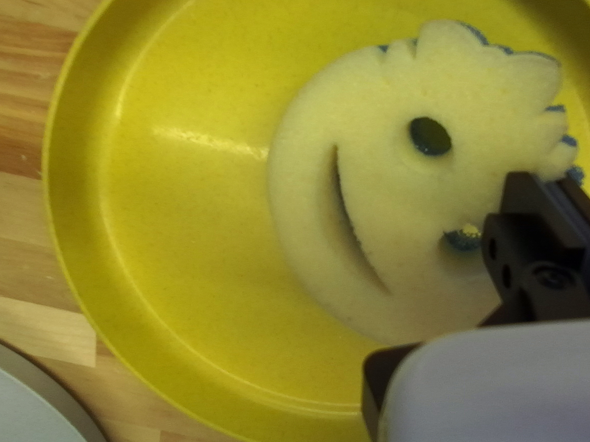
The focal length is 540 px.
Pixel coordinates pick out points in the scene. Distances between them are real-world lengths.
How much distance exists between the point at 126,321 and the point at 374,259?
144mm

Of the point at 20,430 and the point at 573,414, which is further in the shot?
the point at 20,430

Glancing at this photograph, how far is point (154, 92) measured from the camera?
22.5 centimetres

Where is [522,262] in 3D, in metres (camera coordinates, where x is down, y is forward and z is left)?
(0.010, 0.123, -0.053)

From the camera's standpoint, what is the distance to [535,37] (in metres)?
0.193

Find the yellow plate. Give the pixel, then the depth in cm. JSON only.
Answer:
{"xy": [174, 226], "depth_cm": 25.1}

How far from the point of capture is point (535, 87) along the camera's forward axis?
0.463ft

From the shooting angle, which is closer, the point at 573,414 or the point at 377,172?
the point at 573,414

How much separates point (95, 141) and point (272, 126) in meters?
0.076

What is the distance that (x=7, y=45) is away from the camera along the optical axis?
0.227m

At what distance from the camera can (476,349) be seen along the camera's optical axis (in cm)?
7.6

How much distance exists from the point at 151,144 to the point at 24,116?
0.058 meters

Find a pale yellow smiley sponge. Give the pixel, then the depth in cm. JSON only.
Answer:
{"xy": [384, 175], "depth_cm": 16.7}

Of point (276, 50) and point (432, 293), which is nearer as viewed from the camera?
point (432, 293)

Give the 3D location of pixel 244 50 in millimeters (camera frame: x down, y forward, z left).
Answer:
(-68, 213, 20)

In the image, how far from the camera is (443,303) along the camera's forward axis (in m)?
0.173

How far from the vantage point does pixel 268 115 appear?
224 mm

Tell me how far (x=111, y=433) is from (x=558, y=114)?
29.4 cm

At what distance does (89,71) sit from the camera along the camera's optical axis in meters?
0.211
